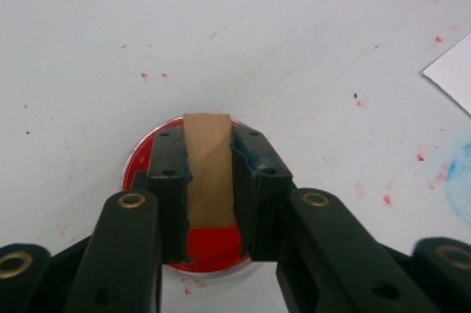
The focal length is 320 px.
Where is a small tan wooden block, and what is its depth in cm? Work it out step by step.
Location: (206, 126)
Edge pixels: (207, 113), (210, 226)
Apparent span = √((210 - 207)² + (226 - 113)²) = 113 px
True span ≈ 3.9 cm
Distance = focal length × true span / apparent span = 320 × 3.9 / 113 = 11.0 cm
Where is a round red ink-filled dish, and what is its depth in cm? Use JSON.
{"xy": [213, 242], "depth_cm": 14.5}
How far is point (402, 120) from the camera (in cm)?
16.7
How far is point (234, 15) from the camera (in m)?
0.189
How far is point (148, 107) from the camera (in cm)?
17.8
